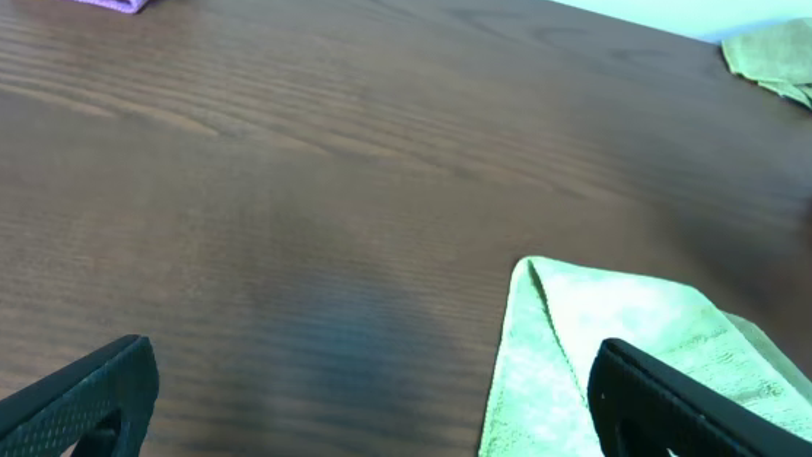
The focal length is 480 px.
Q: lateral offset of the cloth @ (578, 305) from the end effector's fingertips. In cm, please. Digits only. Positive means left.
=> -12.5
How far does the arm still need to advance before the fingertips are even with the cloth @ (578, 305) in cm? Digits only.
=> 15.5
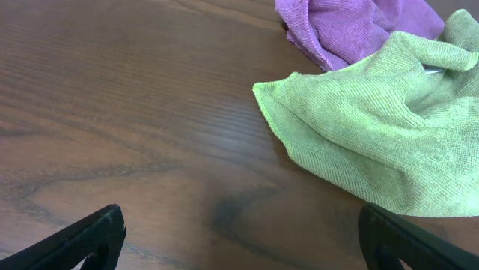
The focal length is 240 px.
Q: lateral offset of the cloth @ (373, 122) from the end effector's fingertips. In cm, please. Digits only. Use signs: + is left.
=> -10.1
How far does the arm still need to advance before the fingertips are even with the cloth @ (373, 122) in cm? Digits only.
=> 9.6
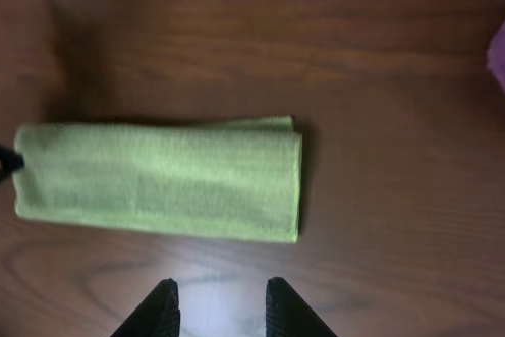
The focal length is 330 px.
Q: lateral offset of the cloth @ (199, 181) from the end effector's fingertips. In cm, please. Digits only. Count left as positive.
=> 1.9
How far does the arm still need to advance before the fingertips are even with the cloth @ (199, 181) in cm? Digits only.
=> 21.0
